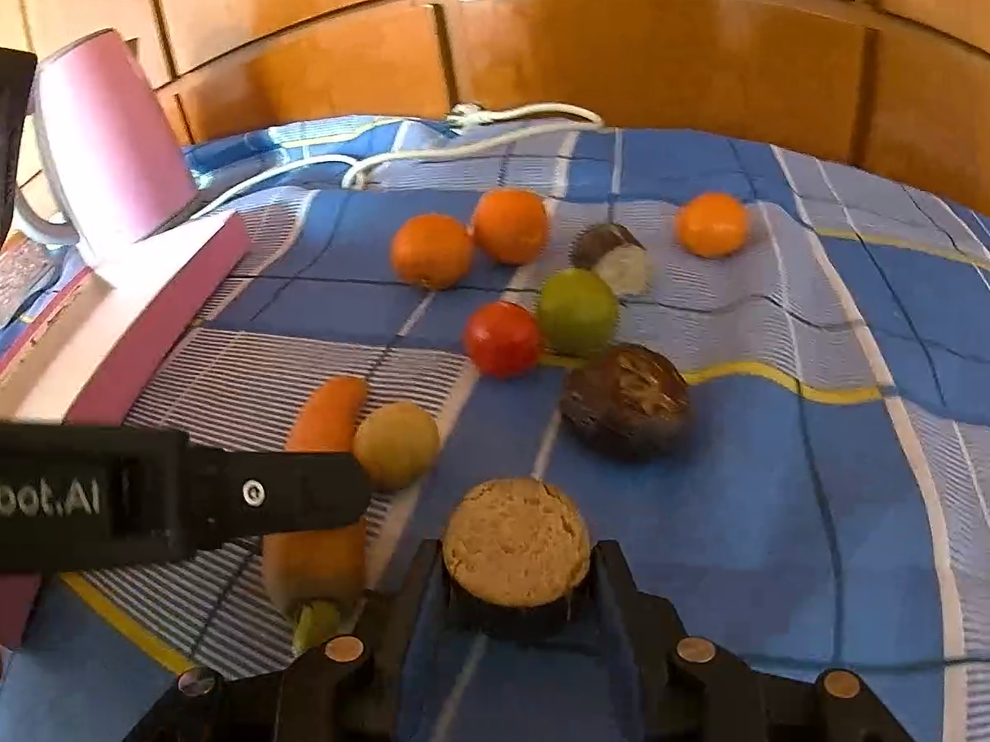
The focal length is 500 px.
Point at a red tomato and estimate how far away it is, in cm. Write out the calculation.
Location: (499, 339)
Edges: (489, 303), (513, 375)
Span in the image = sqrt((513 - 489)^2 + (375 - 303)^2) = 76 px
Actual span ≈ 2.8 cm
Depth = focal length * actual span / span in the image = 500 * 2.8 / 76 = 18.4 cm
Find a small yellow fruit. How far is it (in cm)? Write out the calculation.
Location: (396, 445)
Edges: (375, 411), (420, 475)
Span in the image = sqrt((420 - 375)^2 + (475 - 411)^2) = 78 px
Actual span ≈ 2.4 cm
Depth = focal length * actual span / span in the image = 500 * 2.4 / 78 = 15.4 cm
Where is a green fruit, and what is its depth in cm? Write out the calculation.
Location: (576, 302)
Edges: (538, 306), (617, 318)
Span in the image = sqrt((617 - 538)^2 + (318 - 306)^2) = 80 px
Actual span ≈ 3.0 cm
Depth = focal length * actual span / span in the image = 500 * 3.0 / 80 = 18.8 cm
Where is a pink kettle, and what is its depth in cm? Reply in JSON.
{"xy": [146, 185], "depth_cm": 33.1}
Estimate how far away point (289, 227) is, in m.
0.306
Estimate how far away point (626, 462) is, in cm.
15.5
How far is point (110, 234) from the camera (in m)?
0.327
